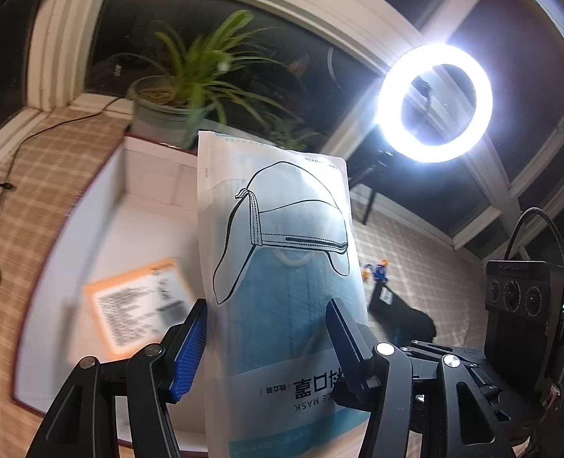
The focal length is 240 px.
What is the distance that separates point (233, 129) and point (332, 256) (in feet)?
1.542

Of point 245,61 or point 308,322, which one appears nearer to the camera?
point 308,322

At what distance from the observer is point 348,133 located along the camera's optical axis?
513 millimetres

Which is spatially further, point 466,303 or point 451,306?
point 466,303

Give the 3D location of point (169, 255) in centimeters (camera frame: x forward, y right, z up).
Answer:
(27.8, -14.3, -3.2)

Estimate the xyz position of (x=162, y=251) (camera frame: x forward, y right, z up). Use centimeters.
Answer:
(27.6, -15.2, -2.8)

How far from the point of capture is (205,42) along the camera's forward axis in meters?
0.263

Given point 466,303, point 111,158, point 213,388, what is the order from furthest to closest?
1. point 466,303
2. point 111,158
3. point 213,388

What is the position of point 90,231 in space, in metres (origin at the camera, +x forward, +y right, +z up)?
(0.204, -0.214, 0.001)

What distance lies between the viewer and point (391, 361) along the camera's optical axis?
0.215ft

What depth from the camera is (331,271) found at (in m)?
0.129

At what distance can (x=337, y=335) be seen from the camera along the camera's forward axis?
3.77 inches

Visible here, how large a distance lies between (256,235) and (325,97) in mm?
479

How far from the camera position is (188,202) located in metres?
0.327

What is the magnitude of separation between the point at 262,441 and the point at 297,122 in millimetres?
510

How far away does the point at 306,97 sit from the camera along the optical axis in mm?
470

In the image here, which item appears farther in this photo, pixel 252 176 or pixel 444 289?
pixel 444 289

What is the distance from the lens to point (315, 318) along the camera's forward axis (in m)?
0.115

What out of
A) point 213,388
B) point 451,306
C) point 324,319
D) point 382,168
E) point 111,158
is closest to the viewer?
point 213,388

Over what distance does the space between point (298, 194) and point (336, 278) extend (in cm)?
5.2

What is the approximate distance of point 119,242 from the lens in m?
0.248

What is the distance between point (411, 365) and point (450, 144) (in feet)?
1.657

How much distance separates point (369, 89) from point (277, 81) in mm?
208
